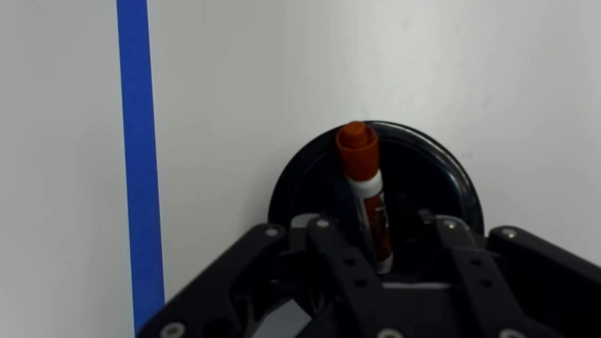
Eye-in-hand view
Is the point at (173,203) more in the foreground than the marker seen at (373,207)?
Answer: nope
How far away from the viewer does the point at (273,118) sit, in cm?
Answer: 26.2
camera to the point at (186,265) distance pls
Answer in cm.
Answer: 25.7
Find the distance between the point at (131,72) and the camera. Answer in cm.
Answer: 26.7
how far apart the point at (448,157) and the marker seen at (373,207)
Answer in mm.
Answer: 43
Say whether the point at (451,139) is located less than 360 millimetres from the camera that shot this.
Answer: yep
